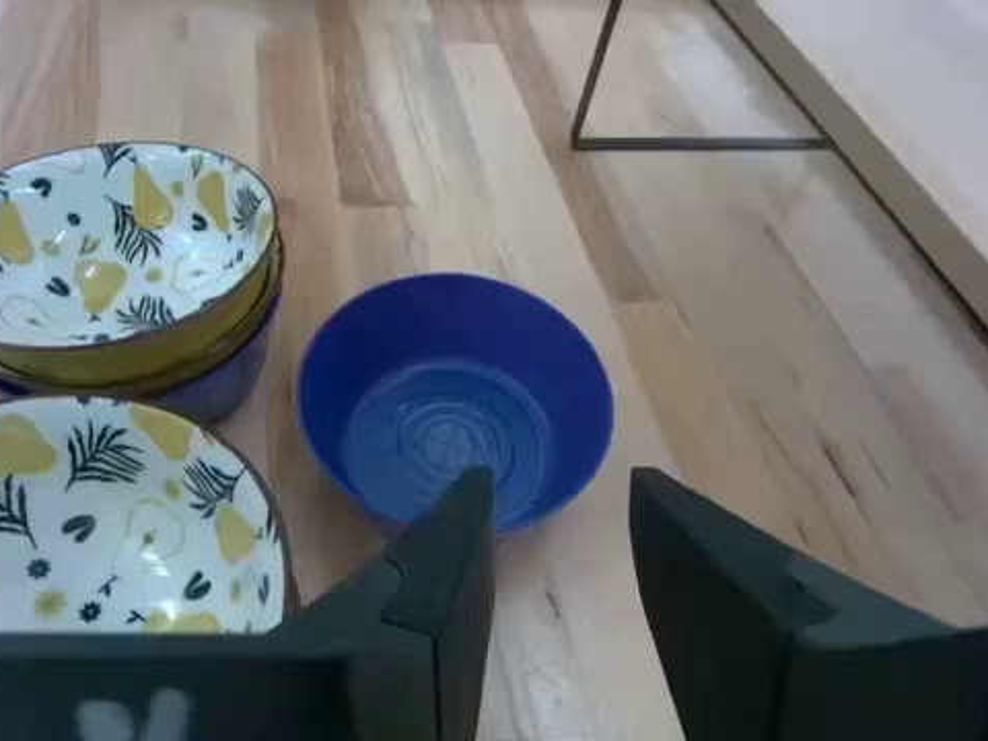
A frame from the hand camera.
[request] find the forward offset of the solid blue mini bowl at (451, 373) from the fingertips along the approach axis
In mm, please.
[reply] 194
[request] How much further along its pointing direction must the tool tip go to reach the level of the patterned bowl at (87, 268)? In mm, please.
[reply] 184
[request] What lateral offset separates the patterned bowl at (87, 268) from the gripper's fingertips? In mm, please.
[reply] left 186
[request] To get my fingers lined up with the solid blue mini bowl at (451, 373), which way and how far do I move sideways? In mm, please.
[reply] left 32
